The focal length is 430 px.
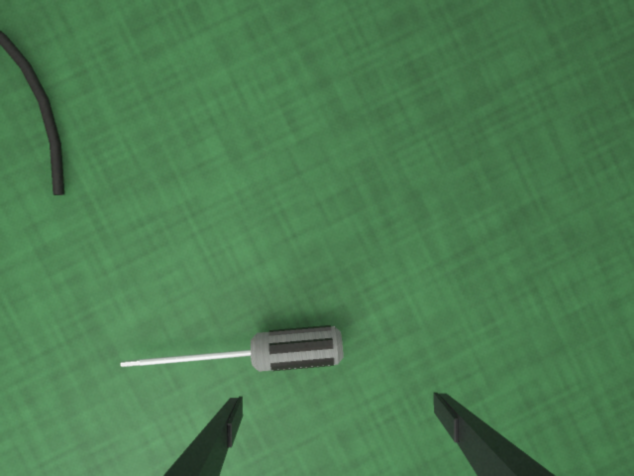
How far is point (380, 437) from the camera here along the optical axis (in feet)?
0.804

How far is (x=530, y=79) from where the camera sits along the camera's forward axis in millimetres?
242

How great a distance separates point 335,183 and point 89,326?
156mm

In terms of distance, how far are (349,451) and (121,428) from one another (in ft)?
0.417

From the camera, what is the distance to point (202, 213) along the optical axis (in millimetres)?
238

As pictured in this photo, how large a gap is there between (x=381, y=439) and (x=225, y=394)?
9.2 cm

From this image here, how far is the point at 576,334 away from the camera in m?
0.247

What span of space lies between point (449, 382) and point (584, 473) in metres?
0.096

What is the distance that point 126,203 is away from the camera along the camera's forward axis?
0.236m

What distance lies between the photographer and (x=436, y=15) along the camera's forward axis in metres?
0.239

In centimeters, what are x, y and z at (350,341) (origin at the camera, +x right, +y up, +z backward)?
(1.9, -5.8, -24.3)

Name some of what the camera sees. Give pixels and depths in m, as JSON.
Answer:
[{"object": "screwdriver", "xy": [275, 350], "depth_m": 0.220}]

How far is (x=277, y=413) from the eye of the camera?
24.3 cm

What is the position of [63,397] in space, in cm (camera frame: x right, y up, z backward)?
(-13.9, -8.7, -23.8)

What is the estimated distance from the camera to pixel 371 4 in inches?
9.35
